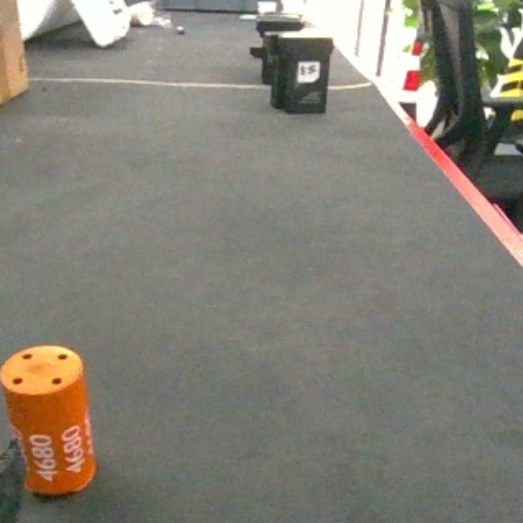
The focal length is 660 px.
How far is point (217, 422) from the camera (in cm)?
44.7
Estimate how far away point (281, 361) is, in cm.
51.2
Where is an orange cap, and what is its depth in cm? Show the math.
Position in the image: (50, 420)
Opposite edges: (37, 347), (62, 494)
Span in the image = sqrt((62 - 37)**2 + (494 - 347)**2) = 149 px
Physical span ~ 8.6 cm
Depth = focal length * physical span / span in the image = 660 * 8.6 / 149 = 38.1 cm
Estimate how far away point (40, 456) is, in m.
0.363
